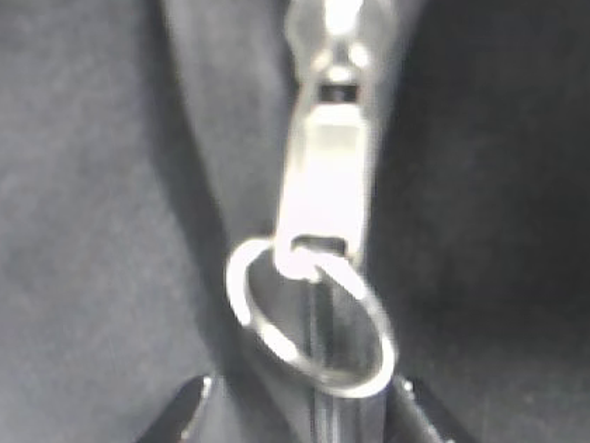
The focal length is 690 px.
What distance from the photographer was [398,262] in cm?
11.1

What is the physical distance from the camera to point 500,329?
0.108 m

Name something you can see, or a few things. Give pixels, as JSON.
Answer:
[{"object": "small ring", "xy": [371, 348]}]

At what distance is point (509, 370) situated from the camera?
0.355 ft

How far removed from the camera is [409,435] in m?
0.098

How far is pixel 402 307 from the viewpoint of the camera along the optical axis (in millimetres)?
112

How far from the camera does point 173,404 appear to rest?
10.3 cm

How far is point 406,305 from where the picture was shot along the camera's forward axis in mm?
112
